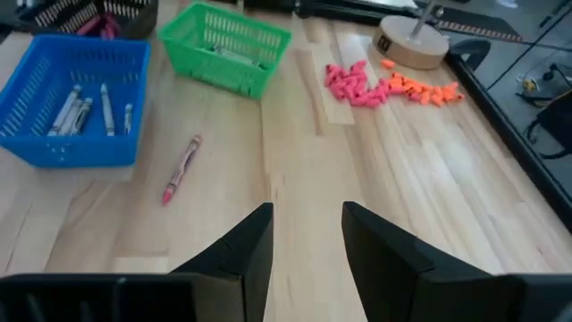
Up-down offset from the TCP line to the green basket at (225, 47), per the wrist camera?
6.4 centimeters up.
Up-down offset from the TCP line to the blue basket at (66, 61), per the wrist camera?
4.8 centimeters up.
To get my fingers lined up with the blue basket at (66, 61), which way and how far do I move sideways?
26.1 centimeters to the left.
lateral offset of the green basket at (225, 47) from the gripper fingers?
10.2 centimeters to the left.
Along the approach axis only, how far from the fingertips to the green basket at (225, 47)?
38.6 centimeters.
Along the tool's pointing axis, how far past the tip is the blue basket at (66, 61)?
25.4 centimeters.
